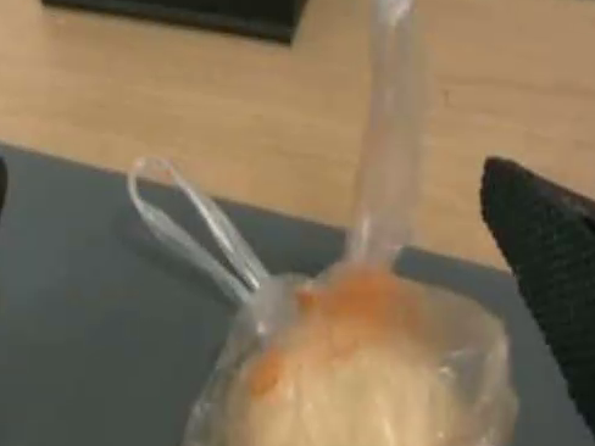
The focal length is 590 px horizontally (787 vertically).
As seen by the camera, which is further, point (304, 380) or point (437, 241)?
point (437, 241)

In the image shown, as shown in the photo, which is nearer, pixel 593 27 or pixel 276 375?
pixel 276 375

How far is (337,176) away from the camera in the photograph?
307 millimetres

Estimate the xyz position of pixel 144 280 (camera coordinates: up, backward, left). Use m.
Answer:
(-0.019, -0.253, 0.067)

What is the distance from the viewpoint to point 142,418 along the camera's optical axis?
0.21 m

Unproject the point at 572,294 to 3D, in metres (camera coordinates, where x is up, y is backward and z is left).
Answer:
(-0.009, -0.109, -0.046)

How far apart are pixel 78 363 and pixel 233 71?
190 mm

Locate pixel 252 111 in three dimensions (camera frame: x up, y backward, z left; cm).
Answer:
(4.9, -34.2, 2.6)

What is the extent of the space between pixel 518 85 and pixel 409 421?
251 millimetres

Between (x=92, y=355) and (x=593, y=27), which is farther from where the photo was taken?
(x=593, y=27)

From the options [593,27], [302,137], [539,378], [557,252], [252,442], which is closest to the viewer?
[557,252]

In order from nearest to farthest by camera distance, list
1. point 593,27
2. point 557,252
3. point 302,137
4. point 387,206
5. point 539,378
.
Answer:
point 557,252
point 387,206
point 539,378
point 302,137
point 593,27

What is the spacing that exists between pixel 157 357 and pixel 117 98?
161mm

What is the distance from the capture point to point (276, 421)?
163 millimetres

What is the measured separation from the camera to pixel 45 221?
27.1 cm

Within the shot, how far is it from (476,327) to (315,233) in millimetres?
111

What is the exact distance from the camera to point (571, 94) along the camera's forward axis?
0.36m

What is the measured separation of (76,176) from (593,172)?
26.1cm

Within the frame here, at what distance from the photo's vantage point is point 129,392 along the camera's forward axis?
217 mm

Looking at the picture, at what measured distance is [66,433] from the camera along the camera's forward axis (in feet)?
0.68

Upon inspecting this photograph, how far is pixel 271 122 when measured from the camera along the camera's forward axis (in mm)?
335

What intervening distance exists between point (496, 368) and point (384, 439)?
1.44 inches

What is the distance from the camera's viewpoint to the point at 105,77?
0.36 m
